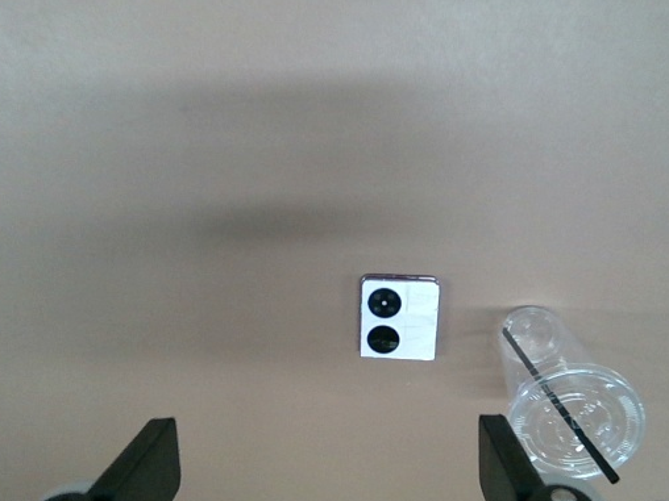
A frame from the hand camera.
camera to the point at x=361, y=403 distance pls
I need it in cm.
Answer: 54.8 cm
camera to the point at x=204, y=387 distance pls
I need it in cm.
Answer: 56.5 cm
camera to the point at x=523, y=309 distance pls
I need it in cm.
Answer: 48.7 cm
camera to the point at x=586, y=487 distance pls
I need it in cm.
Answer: 53.4 cm
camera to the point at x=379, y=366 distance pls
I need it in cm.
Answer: 53.0 cm
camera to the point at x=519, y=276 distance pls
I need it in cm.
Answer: 47.8 cm
